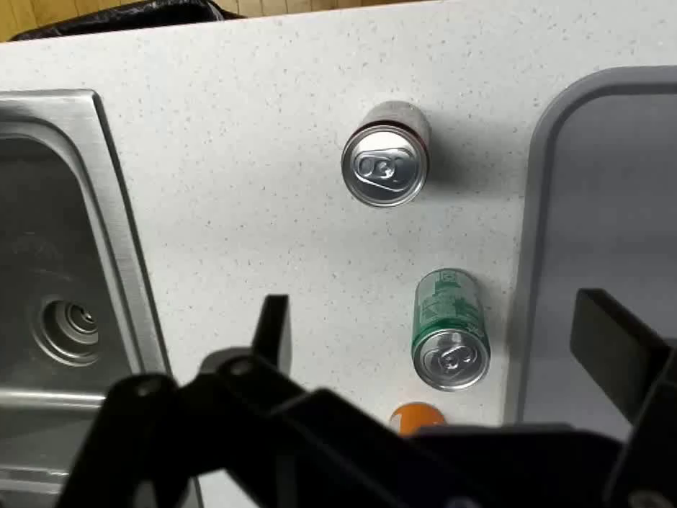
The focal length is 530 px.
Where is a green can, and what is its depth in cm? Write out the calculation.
Position in the image: (451, 351)
Opposite edges: (412, 336), (483, 323)
Apparent size = √((483 − 412)² + (336 − 323)²) = 72 px
True size ≈ 5.3 cm
Depth = focal length × true size / apparent size = 530 × 5.3 / 72 = 39.0 cm
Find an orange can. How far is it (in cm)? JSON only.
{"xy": [410, 415], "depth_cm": 50.6}
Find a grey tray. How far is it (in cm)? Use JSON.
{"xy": [656, 217], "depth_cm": 41.3}
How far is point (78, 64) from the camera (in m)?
0.446
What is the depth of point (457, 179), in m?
0.430
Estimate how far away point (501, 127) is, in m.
0.409
